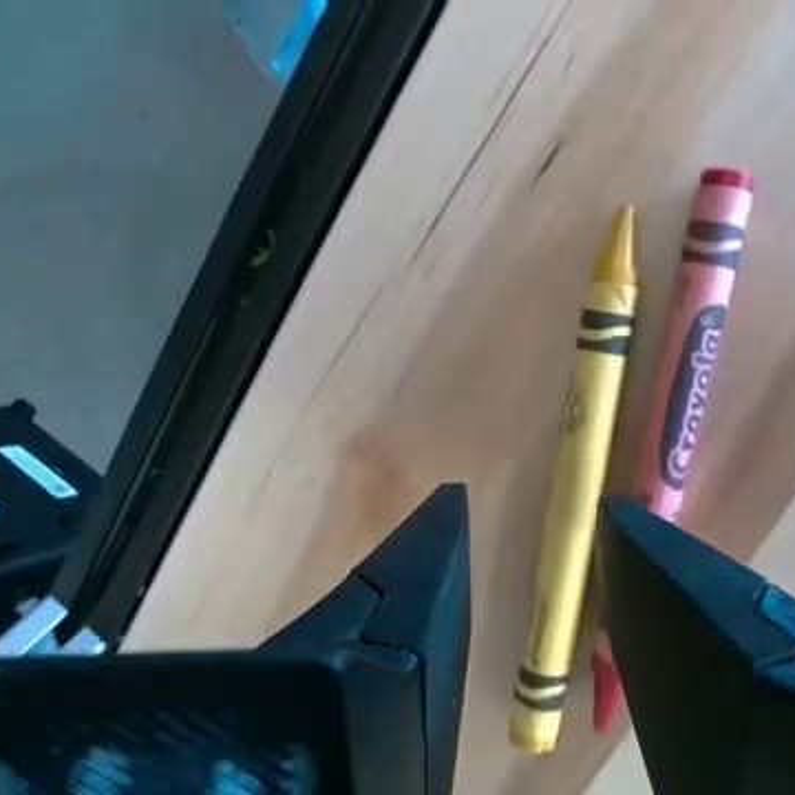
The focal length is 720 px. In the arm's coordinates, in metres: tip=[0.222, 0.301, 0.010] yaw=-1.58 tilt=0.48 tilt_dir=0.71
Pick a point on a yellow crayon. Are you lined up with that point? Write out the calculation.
Yellow crayon: at (579, 478)
Spot straight below the gripper: (572, 507)
Error right in the image ≈ 0.002 m
Error up in the image ≈ 0.005 m
Image right, in the arm's axes = (cos(yaw), sin(yaw)) = (cos(-1.58), sin(-1.58)) = (-0.009, -1.000)
Image up, in the arm's axes = (-sin(yaw), cos(yaw)) = (1.000, -0.009)
Move = error right · image right + error up · image up = 0.002 · (-0.009, -1.000) + 0.005 · (1.000, -0.009) = (0.005, -0.002) m
Goal = tip + move = (0.222, 0.301) + (0.005, -0.002) = (0.227, 0.299) m
Distance to move = √(0.005² + (-0.002)²) = 0.005 m
Lined up (within 0.02 m)? 0.005 < 0.02, so yes
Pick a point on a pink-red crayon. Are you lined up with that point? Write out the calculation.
Pink-red crayon: at (698, 352)
Spot straight below the gripper: (572, 507)
Error right in the image ≈ 0.021 m
Error up in the image ≈ 0.025 m
Image right, in the arm's axes = (cos(yaw), sin(yaw)) = (cos(-1.58), sin(-1.58)) = (-0.009, -1.000)
Image up, in the arm's axes = (-sin(yaw), cos(yaw)) = (1.000, -0.009)
Move = error right · image right + error up · image up = 0.021 · (-0.009, -1.000) + 0.025 · (1.000, -0.009) = (0.025, -0.021) m
Goal = tip + move = (0.222, 0.301) + (0.025, -0.021) = (0.247, 0.280) m
Distance to move = √(0.025² + (-0.021)²) = 0.033 m
Lined up (within 0.02 m)? 0.033 ≥ 0.02, so no
